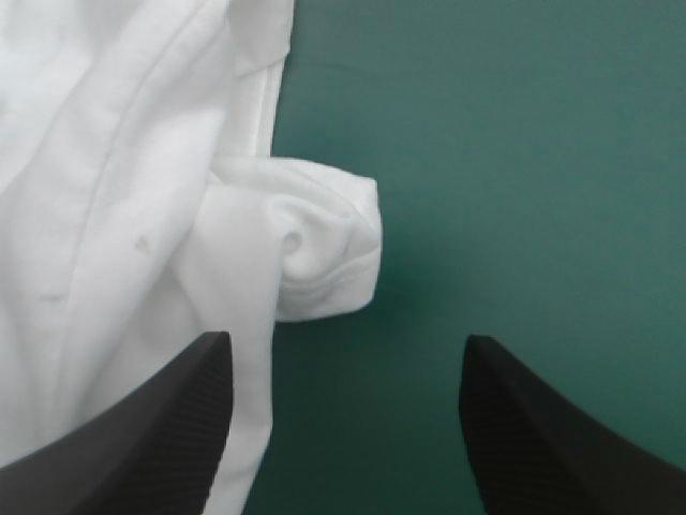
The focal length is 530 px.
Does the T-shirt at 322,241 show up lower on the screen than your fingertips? no
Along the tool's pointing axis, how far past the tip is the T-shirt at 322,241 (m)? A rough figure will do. approximately 0.03 metres
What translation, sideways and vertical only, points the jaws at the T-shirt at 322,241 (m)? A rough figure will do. left 0.01 metres, up 0.02 metres
